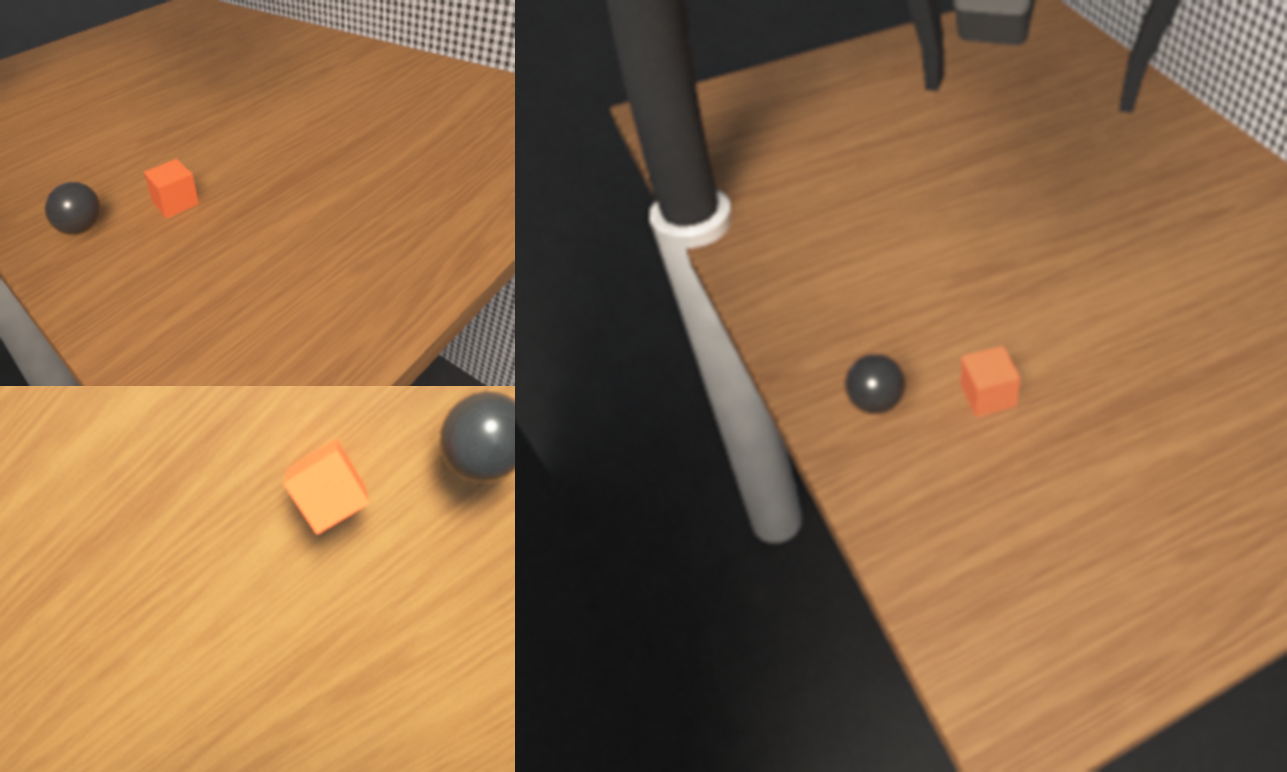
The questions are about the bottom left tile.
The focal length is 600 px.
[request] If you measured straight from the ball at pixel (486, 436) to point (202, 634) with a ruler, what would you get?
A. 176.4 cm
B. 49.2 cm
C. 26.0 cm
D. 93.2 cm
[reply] C
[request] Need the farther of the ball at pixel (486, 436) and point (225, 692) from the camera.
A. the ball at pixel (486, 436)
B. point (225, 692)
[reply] B
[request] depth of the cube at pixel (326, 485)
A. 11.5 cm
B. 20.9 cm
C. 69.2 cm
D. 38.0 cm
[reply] D
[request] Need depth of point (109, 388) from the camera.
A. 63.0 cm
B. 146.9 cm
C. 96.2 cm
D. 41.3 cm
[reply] D
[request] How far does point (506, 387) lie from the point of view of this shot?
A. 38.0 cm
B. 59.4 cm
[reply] A
